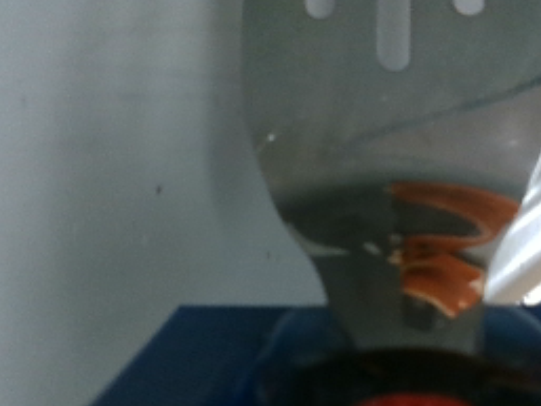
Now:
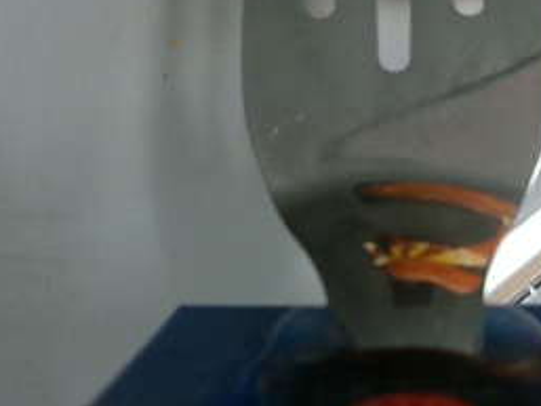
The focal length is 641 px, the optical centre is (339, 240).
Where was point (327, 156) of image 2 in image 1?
moved
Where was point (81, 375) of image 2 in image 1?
[249, 203]
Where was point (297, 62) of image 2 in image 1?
moved
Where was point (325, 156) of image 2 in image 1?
moved
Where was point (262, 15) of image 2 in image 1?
moved
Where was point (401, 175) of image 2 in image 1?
moved
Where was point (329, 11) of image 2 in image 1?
moved
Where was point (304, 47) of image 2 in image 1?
moved
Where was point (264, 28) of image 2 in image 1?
moved
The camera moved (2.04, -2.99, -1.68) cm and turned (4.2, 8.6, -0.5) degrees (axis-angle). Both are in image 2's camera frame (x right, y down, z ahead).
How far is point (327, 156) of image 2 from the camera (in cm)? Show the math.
Match in image 1: it moved, so can't triangulate
Depth by eye ~ 9.6 cm
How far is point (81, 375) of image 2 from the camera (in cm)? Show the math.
Match in image 1: (249, 203)
Lens distortion: small
With the camera's turn undone = (249, 203) rotated by (-4.2, -8.6, 0.5) degrees = (148, 248)
Shift in y = 248 - 375 = -127 px
Pixels from centre = 248 - 240 = 8 px
Depth = (focal length * move down - pixels from centre * move ahead) / shift = (641 * (-2.99) - 8 * (-1.68)) / (-127) = (-1916.59 - (-13.44)) / (-127) = -1903.15 / (-127) = 15.0 cm
